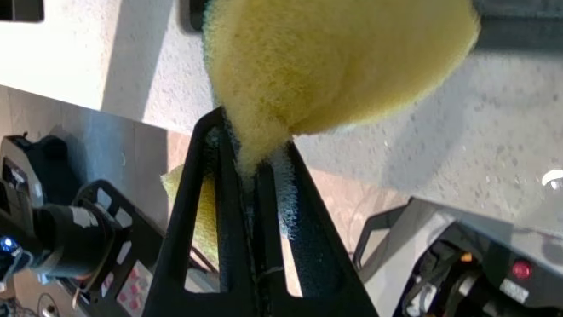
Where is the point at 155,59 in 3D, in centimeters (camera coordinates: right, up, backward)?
(-13.0, 10.2, -55.1)

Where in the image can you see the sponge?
[332,4]

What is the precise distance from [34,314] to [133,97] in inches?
117.89

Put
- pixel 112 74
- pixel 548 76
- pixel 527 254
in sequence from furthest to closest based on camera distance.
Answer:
1. pixel 527 254
2. pixel 112 74
3. pixel 548 76

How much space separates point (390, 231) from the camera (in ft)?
3.794

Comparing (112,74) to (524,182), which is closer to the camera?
(524,182)

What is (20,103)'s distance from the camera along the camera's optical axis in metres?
2.685

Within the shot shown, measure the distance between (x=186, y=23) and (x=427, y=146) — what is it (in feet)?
0.860

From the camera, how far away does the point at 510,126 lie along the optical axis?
1.140 ft

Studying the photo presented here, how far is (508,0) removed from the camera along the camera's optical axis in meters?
0.352

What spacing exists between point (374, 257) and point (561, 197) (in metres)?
0.861

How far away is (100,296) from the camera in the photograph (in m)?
0.660

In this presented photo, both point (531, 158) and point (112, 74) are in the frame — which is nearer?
point (531, 158)

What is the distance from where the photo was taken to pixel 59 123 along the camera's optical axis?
7.984ft

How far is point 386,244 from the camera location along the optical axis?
3.797 ft

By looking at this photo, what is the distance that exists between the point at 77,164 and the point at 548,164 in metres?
2.293

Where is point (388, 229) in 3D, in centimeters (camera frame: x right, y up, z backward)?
(21.0, -14.3, -116.6)

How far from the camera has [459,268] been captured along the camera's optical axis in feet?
3.588
